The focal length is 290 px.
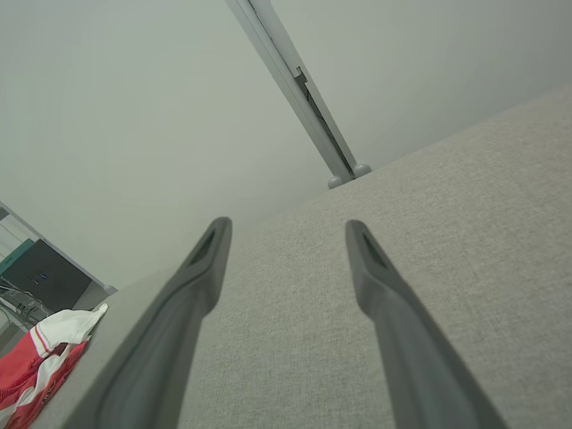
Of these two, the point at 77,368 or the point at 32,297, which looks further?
the point at 32,297

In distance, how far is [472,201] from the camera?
250 millimetres

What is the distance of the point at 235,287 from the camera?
34.9cm

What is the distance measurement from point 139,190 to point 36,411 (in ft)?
1.80

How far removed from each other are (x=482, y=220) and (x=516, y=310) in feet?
0.27

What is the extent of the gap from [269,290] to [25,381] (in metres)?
0.41

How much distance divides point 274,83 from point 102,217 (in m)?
0.68

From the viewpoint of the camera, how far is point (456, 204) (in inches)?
10.10

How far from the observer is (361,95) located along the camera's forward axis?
59.6 cm

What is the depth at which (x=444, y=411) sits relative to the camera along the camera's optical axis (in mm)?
50

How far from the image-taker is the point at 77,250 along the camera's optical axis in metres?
1.01

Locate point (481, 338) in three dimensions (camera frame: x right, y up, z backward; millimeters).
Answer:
(116, -73, -167)

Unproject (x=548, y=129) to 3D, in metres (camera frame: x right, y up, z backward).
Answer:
(0.254, 0.082, -0.268)

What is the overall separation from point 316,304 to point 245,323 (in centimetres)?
7.8

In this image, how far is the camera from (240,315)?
30.4 centimetres

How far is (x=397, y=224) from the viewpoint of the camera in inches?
10.99

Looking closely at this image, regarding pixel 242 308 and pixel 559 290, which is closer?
pixel 559 290

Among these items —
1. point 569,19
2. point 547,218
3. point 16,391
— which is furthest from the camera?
point 569,19

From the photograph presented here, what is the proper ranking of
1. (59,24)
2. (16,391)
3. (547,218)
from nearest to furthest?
(547,218)
(16,391)
(59,24)

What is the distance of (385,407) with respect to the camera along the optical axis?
0.17m

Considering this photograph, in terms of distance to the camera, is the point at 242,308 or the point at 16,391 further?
the point at 16,391

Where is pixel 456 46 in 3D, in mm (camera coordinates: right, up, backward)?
(314, 310, -519)

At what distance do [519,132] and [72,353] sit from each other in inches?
26.33
